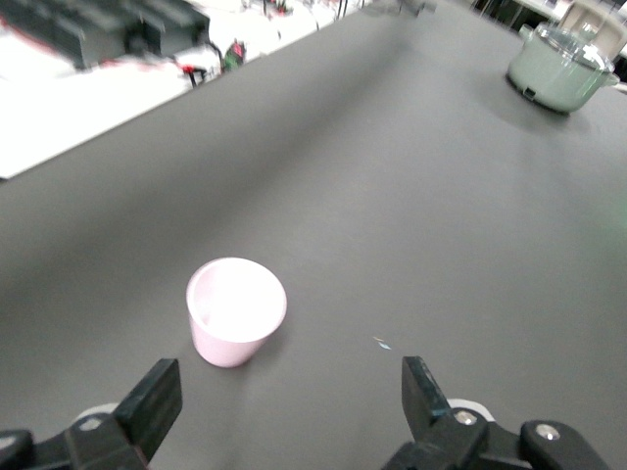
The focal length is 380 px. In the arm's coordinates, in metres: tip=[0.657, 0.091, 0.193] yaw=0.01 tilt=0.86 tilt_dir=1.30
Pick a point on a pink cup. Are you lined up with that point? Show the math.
Pink cup: pixel (236, 299)
Spot straight below the gripper: (236, 469)
Gap right in the image ≈ -0.022 m
Gap up in the image ≈ 0.125 m
Image right, in the arm's axes = (cos(yaw), sin(yaw)) = (cos(0.01), sin(0.01)) = (1.000, 0.010)
Image up, in the arm's axes = (-sin(yaw), cos(yaw)) = (-0.010, 1.000)
Move = gap right × image right + gap up × image up = -0.022 × (1.000, 0.010) + 0.125 × (-0.010, 1.000) = (-0.023, 0.125) m
Goal = tip + move = (0.657, 0.091) + (-0.023, 0.125) = (0.634, 0.216) m
Length of the move = √((-0.023)² + 0.125²) = 0.127 m
Lined up (within 0.02 m)? 0.127 ≥ 0.02, so no
